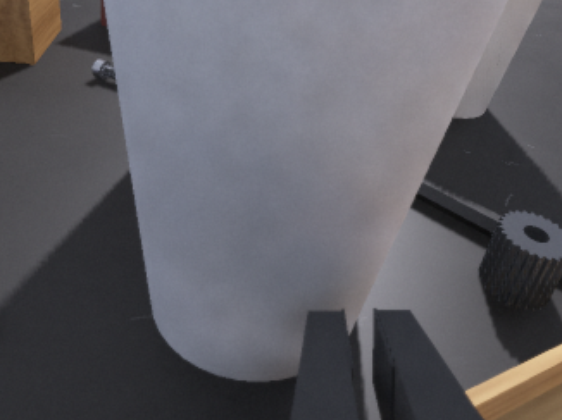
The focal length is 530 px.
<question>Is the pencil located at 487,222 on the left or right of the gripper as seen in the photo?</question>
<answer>right</answer>
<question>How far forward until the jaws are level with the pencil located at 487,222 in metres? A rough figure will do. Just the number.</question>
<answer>0.08</answer>
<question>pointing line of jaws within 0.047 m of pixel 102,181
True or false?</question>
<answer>False.</answer>
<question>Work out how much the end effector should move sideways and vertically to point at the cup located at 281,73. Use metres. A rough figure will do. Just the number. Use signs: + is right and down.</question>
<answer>[-0.01, -0.06]</answer>
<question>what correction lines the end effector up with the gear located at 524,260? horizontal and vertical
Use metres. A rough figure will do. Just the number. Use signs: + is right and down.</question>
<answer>[0.06, -0.01]</answer>
